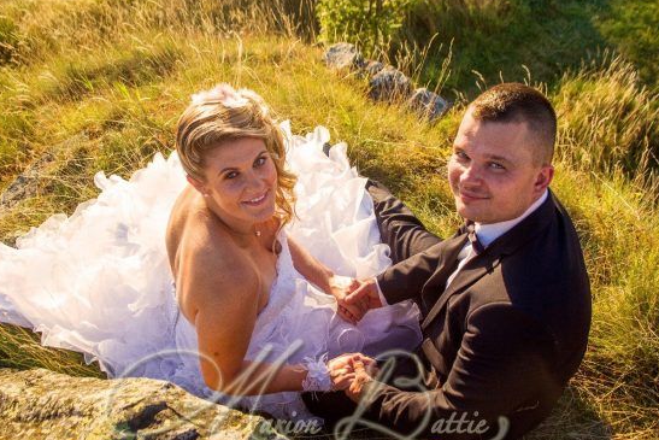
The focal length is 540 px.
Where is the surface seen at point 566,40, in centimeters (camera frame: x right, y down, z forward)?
(375, -284, 851)

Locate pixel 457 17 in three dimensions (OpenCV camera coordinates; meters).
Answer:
(2.10, -3.33, 8.86)

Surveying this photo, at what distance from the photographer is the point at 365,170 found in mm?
5144

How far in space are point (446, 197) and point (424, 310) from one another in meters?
1.74

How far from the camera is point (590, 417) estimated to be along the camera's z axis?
128 inches

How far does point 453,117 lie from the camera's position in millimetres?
6208

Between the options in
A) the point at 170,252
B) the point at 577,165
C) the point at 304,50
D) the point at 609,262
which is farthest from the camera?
the point at 304,50

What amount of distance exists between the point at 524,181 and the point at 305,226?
6.14 feet

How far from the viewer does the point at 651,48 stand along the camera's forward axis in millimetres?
7688

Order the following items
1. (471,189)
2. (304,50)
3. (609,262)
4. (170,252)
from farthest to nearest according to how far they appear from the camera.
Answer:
1. (304,50)
2. (609,262)
3. (170,252)
4. (471,189)

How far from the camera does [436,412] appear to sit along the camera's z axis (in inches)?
104

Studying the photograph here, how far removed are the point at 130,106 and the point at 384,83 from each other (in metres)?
2.84

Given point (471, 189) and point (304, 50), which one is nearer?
point (471, 189)

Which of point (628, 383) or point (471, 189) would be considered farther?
point (628, 383)

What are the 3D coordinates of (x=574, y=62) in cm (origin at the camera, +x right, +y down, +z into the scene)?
(370, -239, 816)

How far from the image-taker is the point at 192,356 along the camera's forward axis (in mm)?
3246

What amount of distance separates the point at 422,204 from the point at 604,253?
1486 mm

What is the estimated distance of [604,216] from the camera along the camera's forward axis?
14.4 feet

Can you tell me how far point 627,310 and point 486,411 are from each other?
5.24 feet

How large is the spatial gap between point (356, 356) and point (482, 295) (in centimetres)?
91

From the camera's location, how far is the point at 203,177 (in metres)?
2.84

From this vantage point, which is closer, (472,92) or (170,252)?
(170,252)

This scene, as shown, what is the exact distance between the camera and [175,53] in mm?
6895
